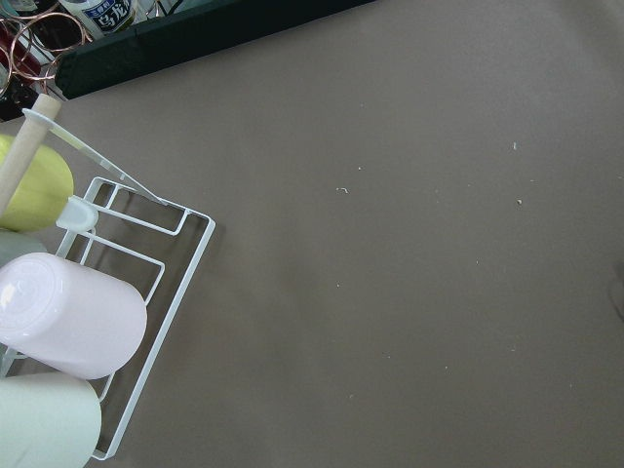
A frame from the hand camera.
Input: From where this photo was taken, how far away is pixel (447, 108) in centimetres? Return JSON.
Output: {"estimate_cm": 44.2}
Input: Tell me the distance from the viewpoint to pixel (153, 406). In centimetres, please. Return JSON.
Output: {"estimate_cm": 40.1}
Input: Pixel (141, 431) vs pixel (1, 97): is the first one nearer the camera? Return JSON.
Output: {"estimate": true}
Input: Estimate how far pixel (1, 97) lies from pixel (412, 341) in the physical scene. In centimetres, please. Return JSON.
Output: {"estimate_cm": 50.7}
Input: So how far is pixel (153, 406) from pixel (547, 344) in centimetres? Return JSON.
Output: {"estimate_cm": 34.4}
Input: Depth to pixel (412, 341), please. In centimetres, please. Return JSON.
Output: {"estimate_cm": 39.2}
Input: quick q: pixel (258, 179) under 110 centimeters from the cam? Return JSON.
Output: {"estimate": true}
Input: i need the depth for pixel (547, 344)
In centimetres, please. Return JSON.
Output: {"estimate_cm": 38.0}
